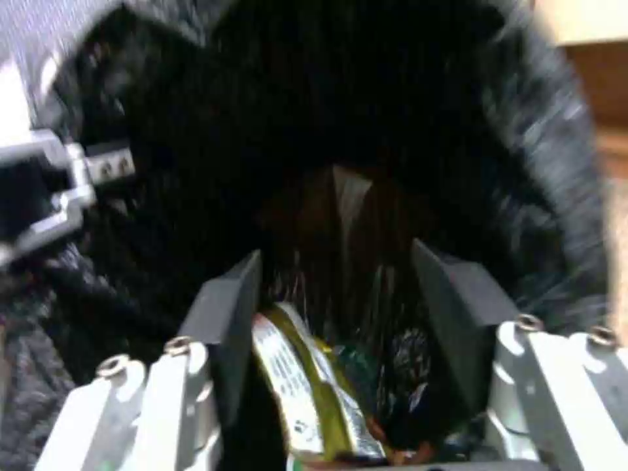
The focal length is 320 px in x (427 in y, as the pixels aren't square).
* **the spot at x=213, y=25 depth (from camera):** 21 cm
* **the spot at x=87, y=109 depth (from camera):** 20 cm
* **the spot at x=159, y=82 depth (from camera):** 22 cm
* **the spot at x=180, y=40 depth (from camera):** 21 cm
